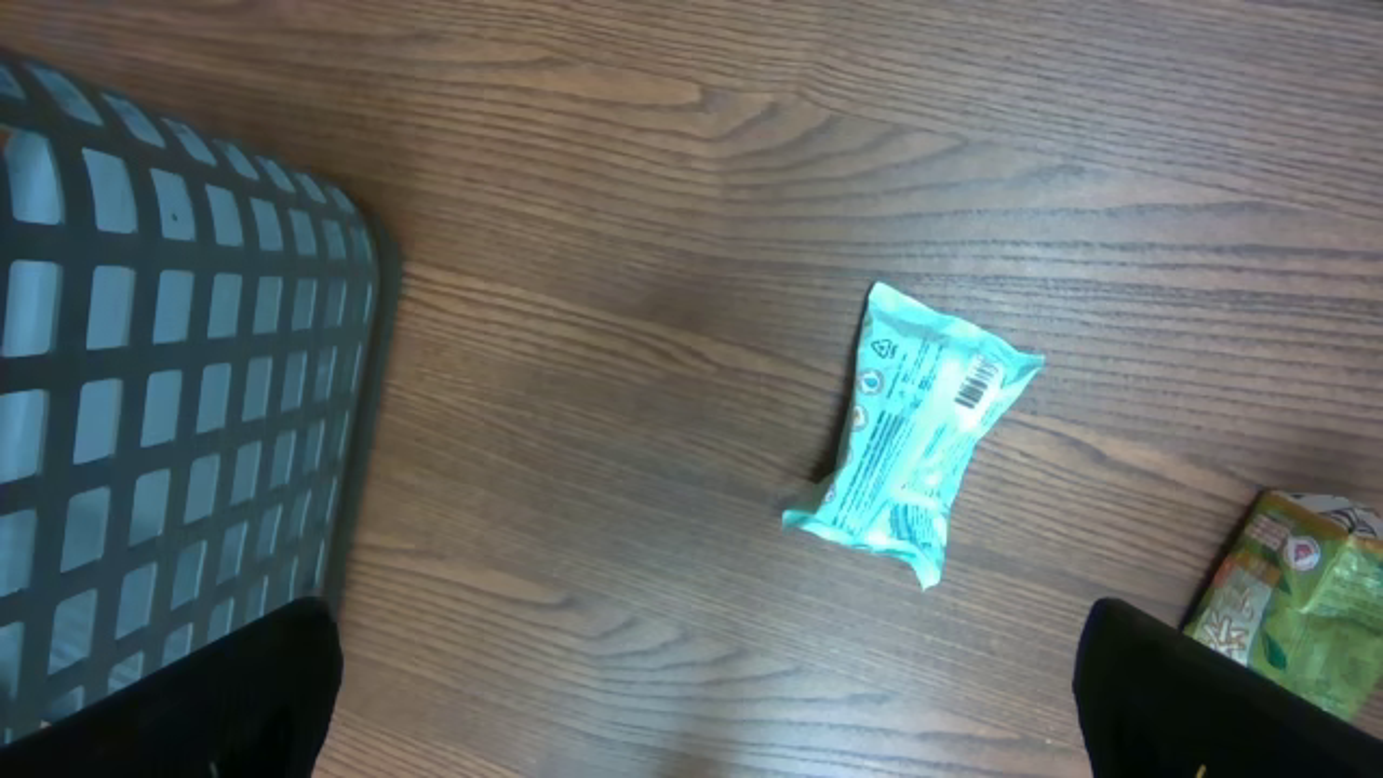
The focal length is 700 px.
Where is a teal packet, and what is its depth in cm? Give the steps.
Pixel: (943, 377)
Endpoints: (855, 547), (960, 320)
Size in the image = √((960 − 855)² + (547 − 320)²) = 250 px
Real size ≈ 12.1 cm
Depth = focal length × real size / size in the image = 700 × 12.1 / 250 = 33.9 cm
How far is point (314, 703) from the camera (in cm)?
9.1
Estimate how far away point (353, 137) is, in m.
0.393
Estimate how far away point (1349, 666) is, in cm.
27.8
